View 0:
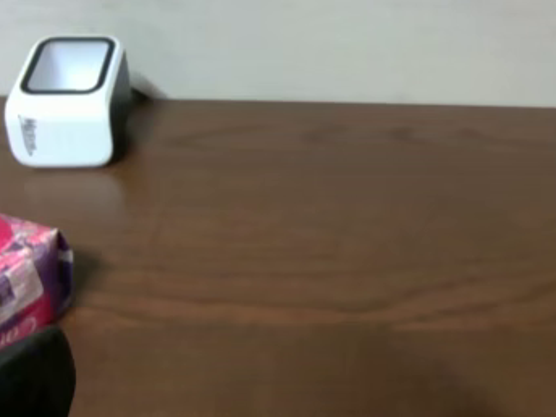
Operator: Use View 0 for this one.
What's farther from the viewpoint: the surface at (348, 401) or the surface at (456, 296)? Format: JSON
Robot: {"result": "surface at (456, 296)"}
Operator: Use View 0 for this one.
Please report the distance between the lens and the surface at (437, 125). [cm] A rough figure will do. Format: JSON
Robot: {"result_cm": 56}
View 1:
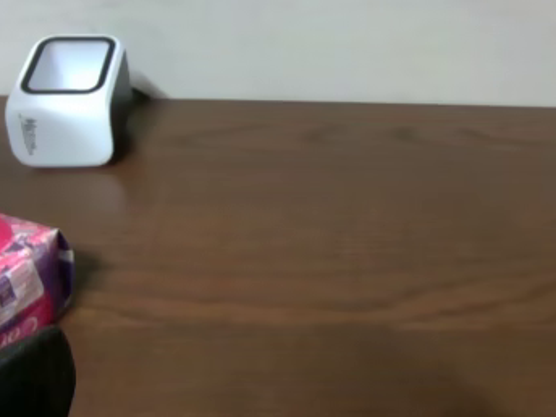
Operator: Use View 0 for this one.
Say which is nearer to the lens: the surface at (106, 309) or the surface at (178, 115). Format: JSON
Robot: {"result": "surface at (106, 309)"}
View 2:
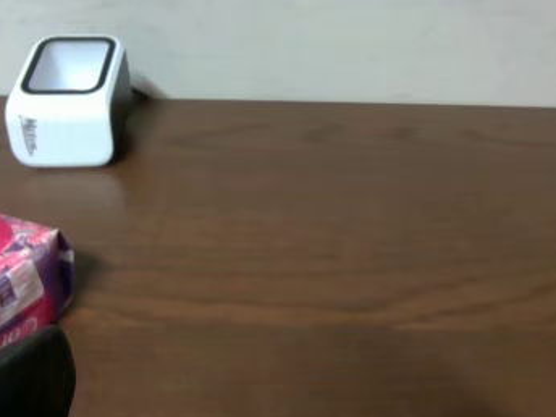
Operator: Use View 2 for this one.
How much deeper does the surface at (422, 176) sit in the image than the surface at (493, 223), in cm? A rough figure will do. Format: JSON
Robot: {"result_cm": 6}
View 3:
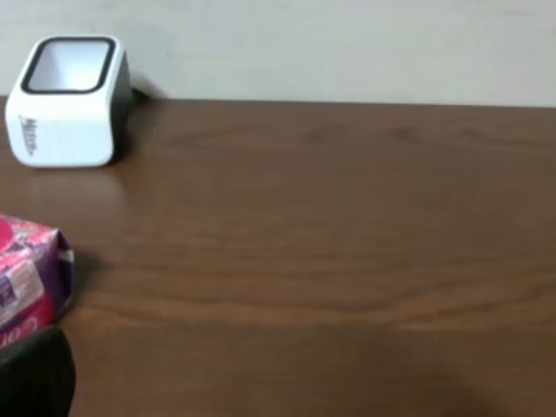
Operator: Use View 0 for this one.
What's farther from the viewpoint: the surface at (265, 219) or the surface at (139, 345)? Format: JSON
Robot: {"result": "surface at (265, 219)"}
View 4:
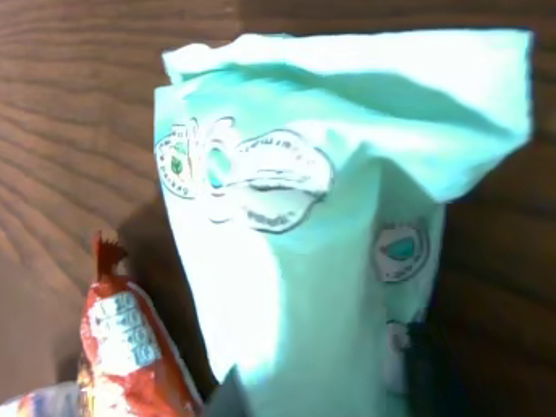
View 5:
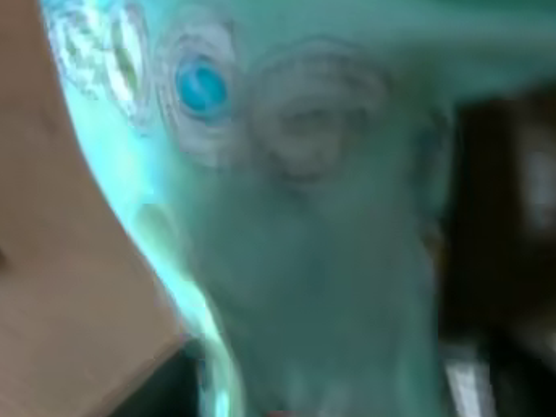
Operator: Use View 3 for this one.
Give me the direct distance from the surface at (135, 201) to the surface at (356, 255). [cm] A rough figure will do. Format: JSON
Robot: {"result_cm": 19}
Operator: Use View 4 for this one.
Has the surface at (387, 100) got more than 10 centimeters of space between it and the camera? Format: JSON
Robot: {"result": false}
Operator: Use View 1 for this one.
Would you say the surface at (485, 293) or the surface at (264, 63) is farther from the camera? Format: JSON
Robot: {"result": "surface at (264, 63)"}
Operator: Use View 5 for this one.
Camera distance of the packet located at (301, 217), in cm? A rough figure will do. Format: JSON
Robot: {"result_cm": 8}
